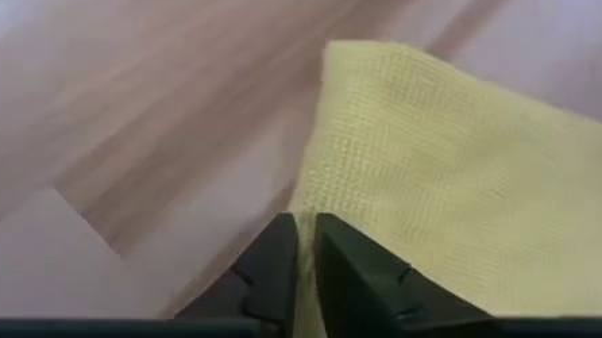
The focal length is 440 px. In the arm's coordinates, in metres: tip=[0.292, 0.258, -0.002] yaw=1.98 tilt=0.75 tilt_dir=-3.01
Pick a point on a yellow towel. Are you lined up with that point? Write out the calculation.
Yellow towel: at (525, 200)
Going straight down, the gripper lands at: (287, 237)
Offset right in the picture ≈ 0.075 m
Offset up in the picture ≈ 0.013 m
Picture right, in the arm's axes = (cos(yaw), sin(yaw)) = (cos(1.98), sin(1.98)) = (-0.398, 0.917)
Picture up, in the arm's axes = (-sin(yaw), cos(yaw)) = (-0.917, -0.398)
Move = offset right × picture right + offset up × picture up = 0.075 × (-0.398, 0.917) + 0.013 × (-0.917, -0.398) = (-0.042, 0.064) m
Target = tip + move = (0.292, 0.258) + (-0.042, 0.064) = (0.250, 0.322) m
Distance to move = √((-0.042)² + 0.064²) = 0.077 m
Lined up (within 0.02 m)? 0.077 ≥ 0.02, so no
